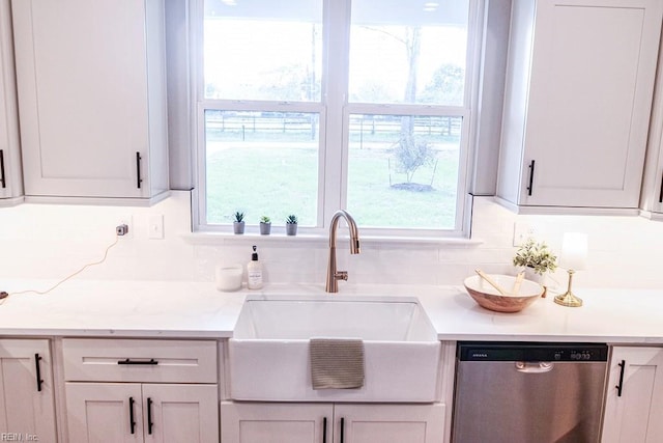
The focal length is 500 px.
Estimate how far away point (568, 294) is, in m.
2.334
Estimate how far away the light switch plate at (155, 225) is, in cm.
246.7
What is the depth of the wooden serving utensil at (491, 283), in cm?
229.3
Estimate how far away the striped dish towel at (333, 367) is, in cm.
193.8
